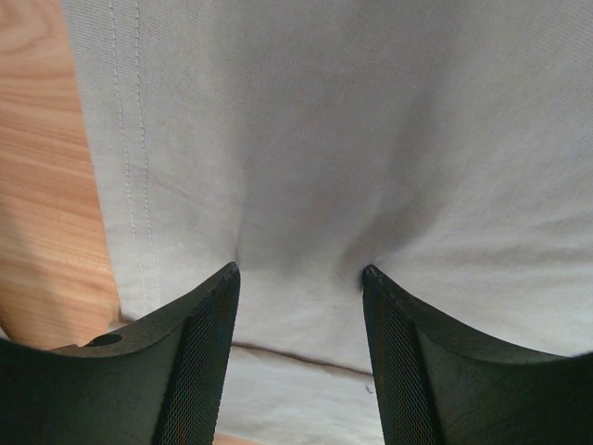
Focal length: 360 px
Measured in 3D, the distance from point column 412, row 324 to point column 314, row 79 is 2.8 inches.
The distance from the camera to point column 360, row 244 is 5.5 inches.
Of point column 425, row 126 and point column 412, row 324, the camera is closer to point column 412, row 324.
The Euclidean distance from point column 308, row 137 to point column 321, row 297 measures 3.0 inches.
